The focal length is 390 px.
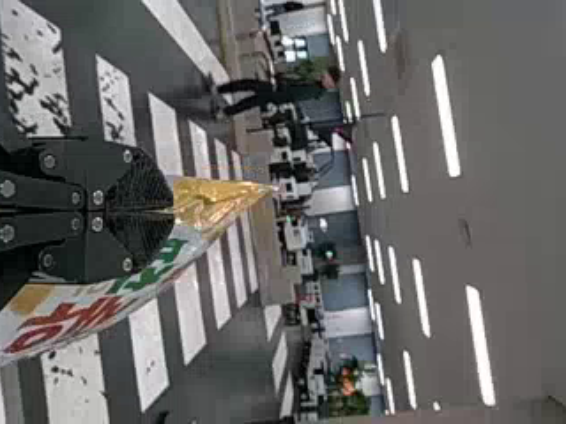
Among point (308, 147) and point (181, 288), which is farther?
point (308, 147)

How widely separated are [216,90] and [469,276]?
4084 mm

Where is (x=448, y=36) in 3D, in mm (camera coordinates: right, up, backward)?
(1602, 1706, -3634)

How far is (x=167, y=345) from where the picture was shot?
2.845 meters

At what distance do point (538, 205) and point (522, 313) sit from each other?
0.959 meters

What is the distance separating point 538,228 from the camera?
2.542 metres

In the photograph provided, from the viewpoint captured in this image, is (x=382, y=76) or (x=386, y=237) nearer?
(x=382, y=76)

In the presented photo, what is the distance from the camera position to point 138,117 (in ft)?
9.585

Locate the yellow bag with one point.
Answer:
(214, 202)

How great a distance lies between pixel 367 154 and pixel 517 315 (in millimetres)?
7240

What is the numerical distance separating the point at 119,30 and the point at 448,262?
4200 millimetres

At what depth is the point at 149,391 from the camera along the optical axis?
8.233ft

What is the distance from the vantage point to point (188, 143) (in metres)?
3.960

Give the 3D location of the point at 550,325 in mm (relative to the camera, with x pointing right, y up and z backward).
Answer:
(1846, -787, -2568)

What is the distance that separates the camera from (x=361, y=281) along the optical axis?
14251 millimetres

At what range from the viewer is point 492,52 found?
2834 mm

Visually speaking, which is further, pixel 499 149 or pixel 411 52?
pixel 411 52

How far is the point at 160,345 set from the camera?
2.742m
